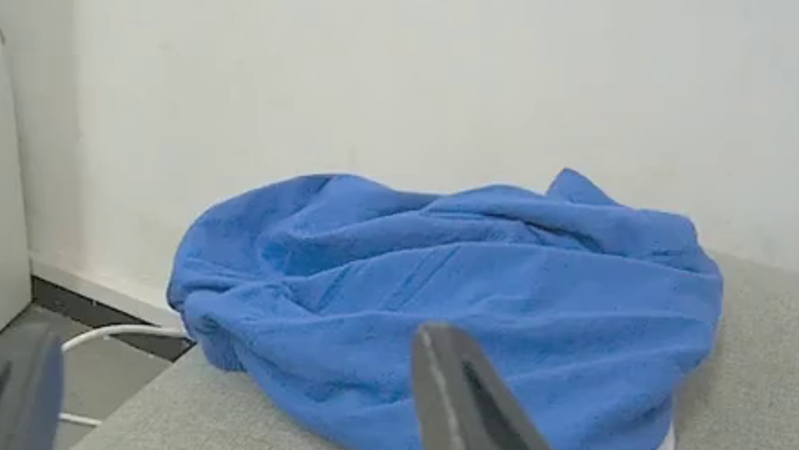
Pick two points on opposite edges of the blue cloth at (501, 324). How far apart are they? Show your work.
Physical span ≈ 22.3 cm
Endpoints: (179, 310), (715, 334)
Apparent span = √((715 - 179)² + (334 - 310)²) = 537 px
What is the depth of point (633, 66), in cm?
65.9
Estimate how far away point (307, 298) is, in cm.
41.4
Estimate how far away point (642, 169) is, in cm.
68.8
